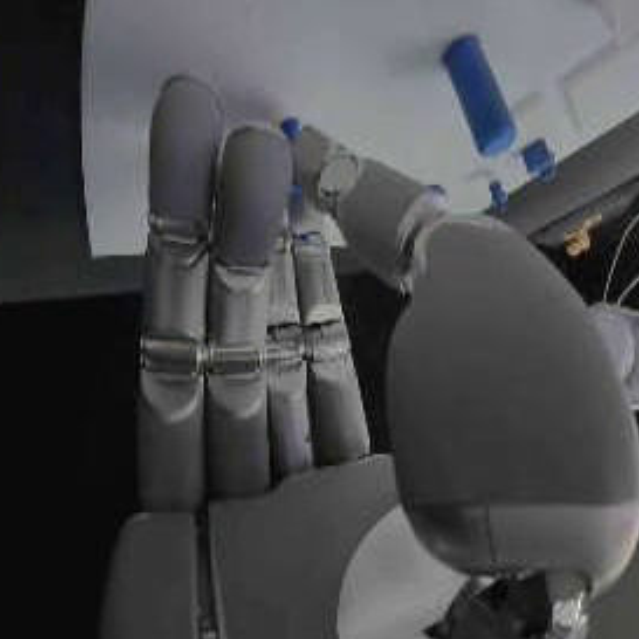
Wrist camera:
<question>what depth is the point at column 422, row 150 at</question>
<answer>~18.5 centimetres</answer>
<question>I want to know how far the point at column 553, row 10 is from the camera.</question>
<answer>~8.8 centimetres</answer>
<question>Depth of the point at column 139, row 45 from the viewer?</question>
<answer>~7.3 centimetres</answer>
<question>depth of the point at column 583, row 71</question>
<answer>~12.6 centimetres</answer>
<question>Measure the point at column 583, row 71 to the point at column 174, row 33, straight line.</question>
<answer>~22.3 centimetres</answer>
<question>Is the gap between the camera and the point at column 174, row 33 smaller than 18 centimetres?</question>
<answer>yes</answer>
